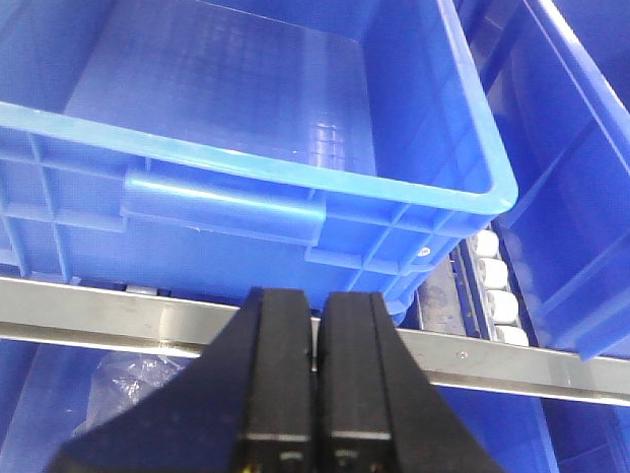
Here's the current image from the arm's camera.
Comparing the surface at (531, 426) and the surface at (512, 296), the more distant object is the surface at (531, 426).
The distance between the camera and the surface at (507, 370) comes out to 17.2 in.
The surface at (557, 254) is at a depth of 16.3 in.
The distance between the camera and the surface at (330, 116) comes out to 21.0 in.
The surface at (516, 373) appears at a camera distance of 17.3 in.
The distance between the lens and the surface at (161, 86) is 19.1 in.
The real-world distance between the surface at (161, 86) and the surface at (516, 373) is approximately 16.5 in.
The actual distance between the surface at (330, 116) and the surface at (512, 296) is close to 10.0 in.
